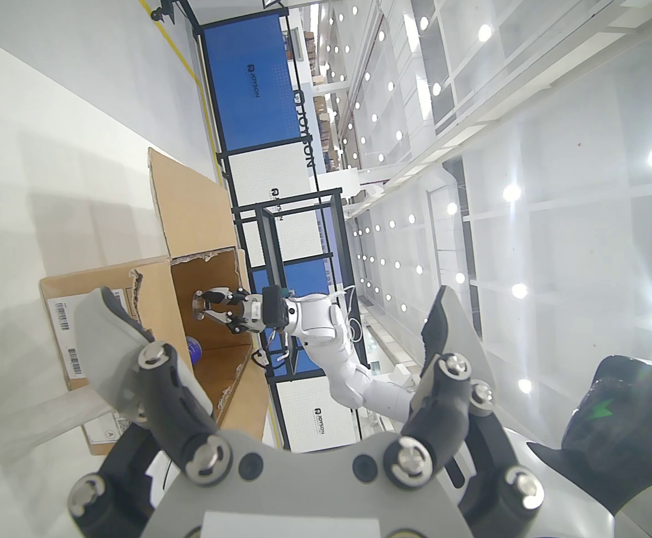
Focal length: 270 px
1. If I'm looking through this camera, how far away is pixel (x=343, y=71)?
It's 6034 mm away.
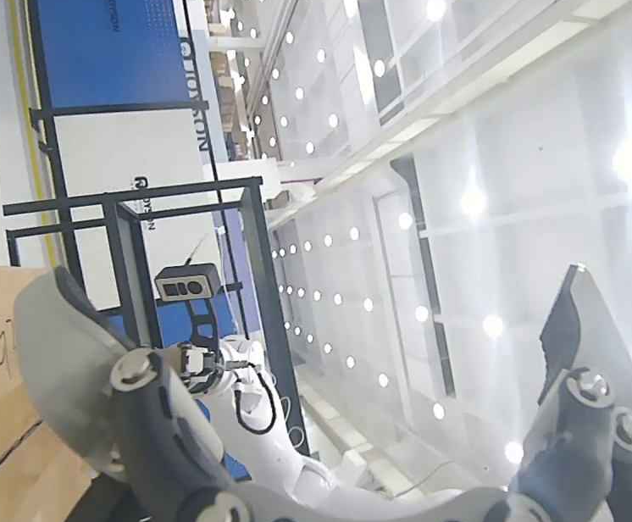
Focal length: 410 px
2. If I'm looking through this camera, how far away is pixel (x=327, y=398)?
It's 6993 mm away.
